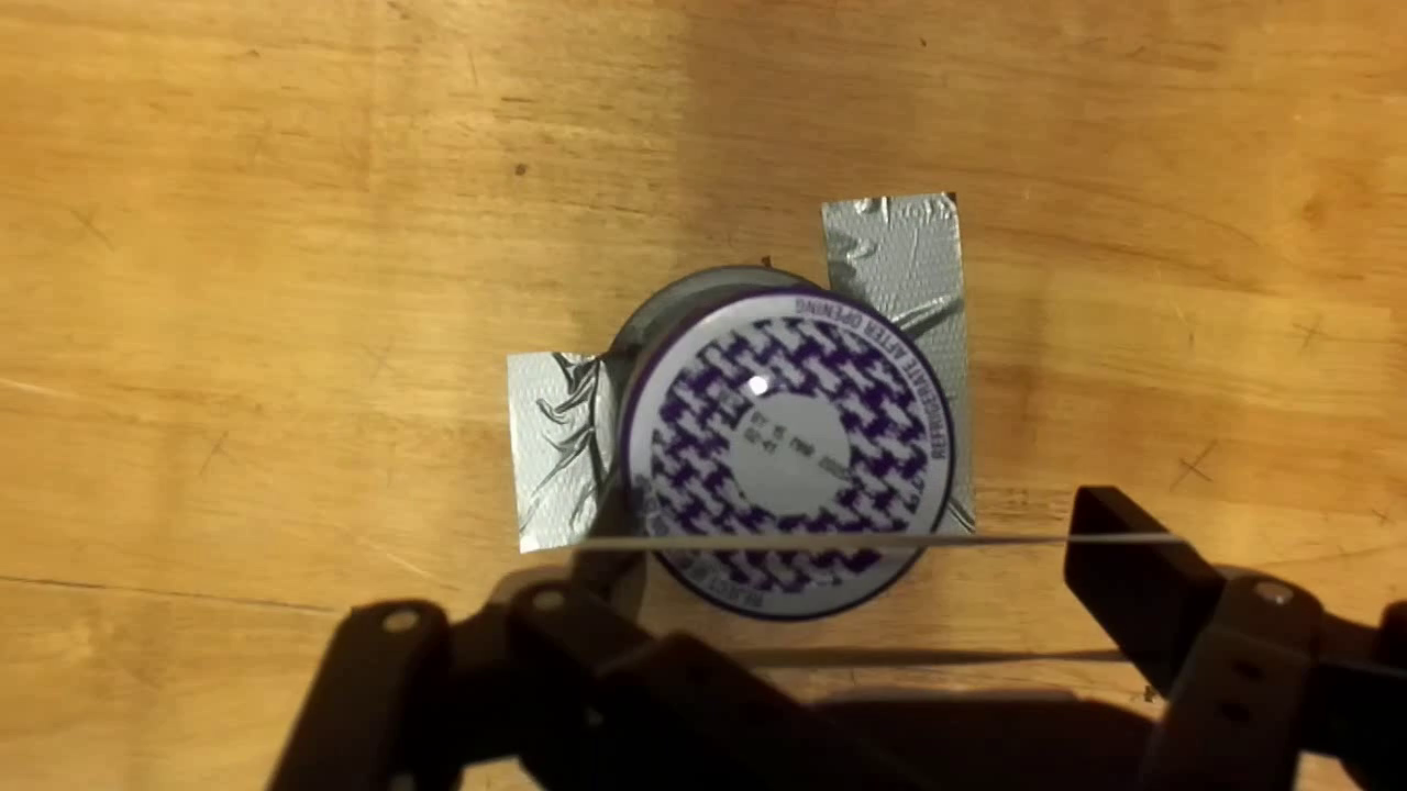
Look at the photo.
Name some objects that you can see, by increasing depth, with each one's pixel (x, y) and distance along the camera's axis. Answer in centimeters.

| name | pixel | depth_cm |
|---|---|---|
| jar with purple lid | [760, 401] | 15.2 |
| silver duct tape | [900, 256] | 28.8 |

